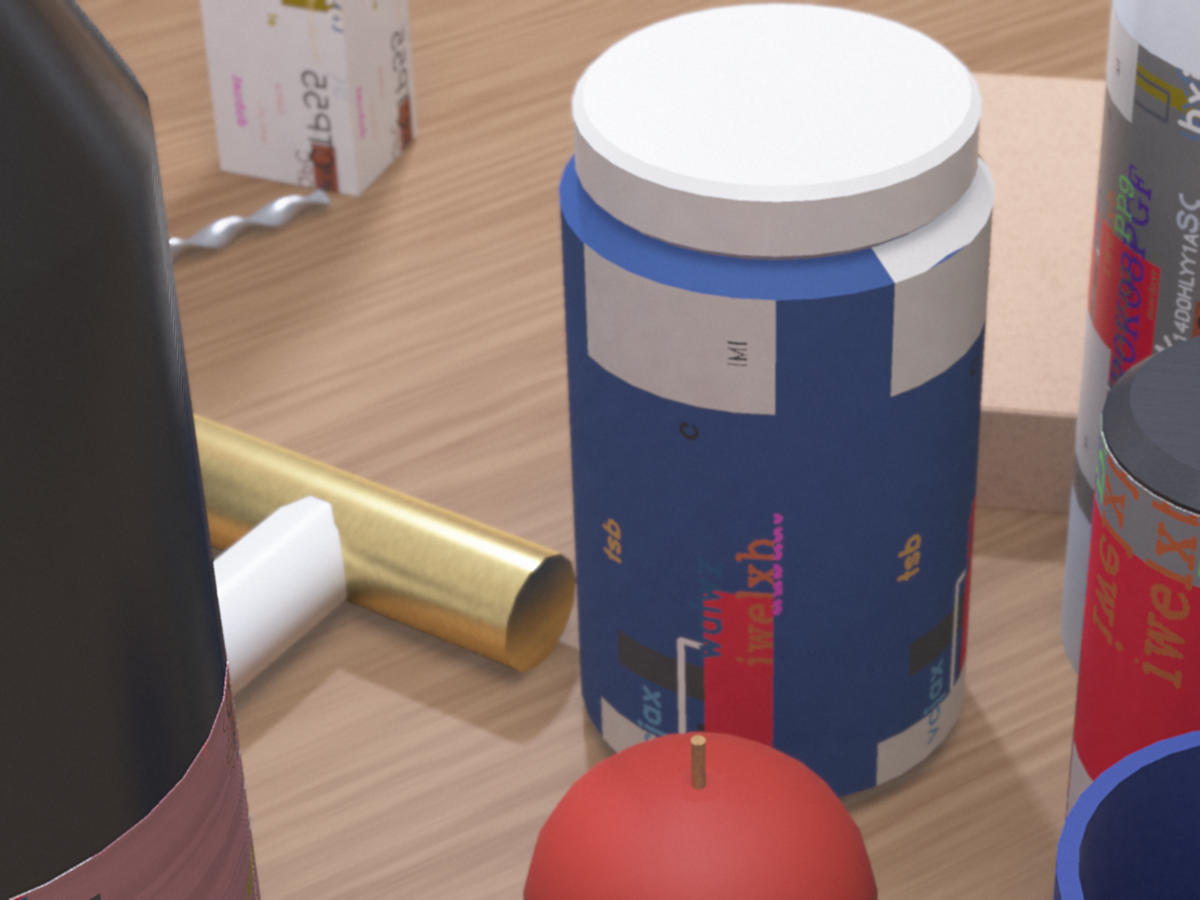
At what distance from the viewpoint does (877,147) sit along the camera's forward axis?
19.11 inches

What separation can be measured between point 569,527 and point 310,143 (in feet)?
0.583

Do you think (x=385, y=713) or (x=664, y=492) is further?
(x=385, y=713)

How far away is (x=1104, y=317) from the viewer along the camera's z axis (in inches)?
21.26

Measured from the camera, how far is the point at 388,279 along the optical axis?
0.731 m

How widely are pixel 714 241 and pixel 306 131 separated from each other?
0.302 metres

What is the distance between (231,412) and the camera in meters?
0.682

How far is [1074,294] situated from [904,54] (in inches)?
6.38

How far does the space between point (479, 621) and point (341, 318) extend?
0.156 meters

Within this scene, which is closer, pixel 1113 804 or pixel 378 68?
pixel 1113 804

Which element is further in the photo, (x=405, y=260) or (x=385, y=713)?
(x=405, y=260)

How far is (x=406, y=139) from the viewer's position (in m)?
0.789

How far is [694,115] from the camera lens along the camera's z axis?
1.631ft

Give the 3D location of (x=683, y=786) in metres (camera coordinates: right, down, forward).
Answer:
(0.014, 0.058, 0.477)

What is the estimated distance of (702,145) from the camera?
0.488 metres

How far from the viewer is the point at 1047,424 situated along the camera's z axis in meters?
0.623

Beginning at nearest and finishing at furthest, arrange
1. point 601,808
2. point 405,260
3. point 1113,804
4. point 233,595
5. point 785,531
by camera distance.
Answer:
point 1113,804 < point 601,808 < point 785,531 < point 233,595 < point 405,260

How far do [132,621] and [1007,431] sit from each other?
0.342 meters

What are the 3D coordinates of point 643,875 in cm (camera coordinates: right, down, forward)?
(0.7, 7.2, 46.7)

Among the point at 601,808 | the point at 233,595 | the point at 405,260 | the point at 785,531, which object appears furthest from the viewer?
the point at 405,260

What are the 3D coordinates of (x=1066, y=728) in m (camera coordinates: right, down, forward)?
(0.097, 0.058, 0.575)

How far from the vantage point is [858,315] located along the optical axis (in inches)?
19.16

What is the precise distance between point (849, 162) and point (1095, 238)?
8.1 cm
